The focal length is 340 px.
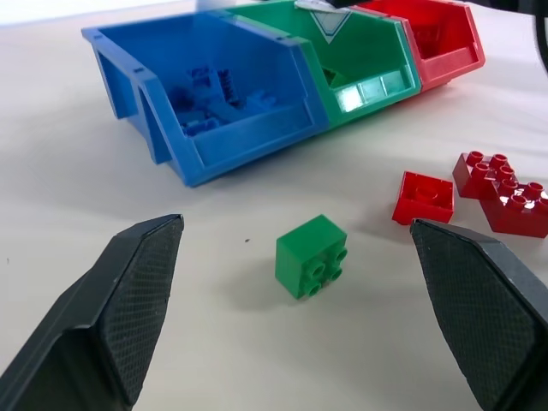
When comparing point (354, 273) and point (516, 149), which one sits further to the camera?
point (516, 149)

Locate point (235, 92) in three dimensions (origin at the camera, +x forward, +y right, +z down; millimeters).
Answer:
(325, -37, -111)

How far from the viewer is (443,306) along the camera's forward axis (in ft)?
0.277

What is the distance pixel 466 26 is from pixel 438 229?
0.394 m

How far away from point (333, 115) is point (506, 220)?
14.0 centimetres

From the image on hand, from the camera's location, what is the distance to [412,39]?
1.041 feet

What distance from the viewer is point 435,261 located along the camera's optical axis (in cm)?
9.0

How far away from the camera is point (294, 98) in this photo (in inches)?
10.49

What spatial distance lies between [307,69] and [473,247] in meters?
0.213

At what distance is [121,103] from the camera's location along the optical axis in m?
0.301

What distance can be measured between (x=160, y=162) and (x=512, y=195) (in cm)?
24.3

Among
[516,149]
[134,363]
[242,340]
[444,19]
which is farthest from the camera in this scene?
[444,19]

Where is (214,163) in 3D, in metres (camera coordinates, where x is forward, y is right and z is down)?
(0.222, -0.039, -0.029)

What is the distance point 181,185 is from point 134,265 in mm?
190

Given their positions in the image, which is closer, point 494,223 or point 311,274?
point 311,274

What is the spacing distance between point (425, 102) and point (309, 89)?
17.0 cm

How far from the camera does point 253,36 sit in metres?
0.277

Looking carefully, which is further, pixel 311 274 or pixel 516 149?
pixel 516 149

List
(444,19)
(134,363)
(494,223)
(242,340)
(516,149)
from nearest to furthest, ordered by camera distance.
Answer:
(134,363)
(242,340)
(494,223)
(516,149)
(444,19)

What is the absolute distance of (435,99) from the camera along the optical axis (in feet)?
1.184

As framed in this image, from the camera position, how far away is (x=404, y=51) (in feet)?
1.025

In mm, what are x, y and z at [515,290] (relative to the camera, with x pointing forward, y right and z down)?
(62, 45, 16)

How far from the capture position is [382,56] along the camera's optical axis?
1.094ft
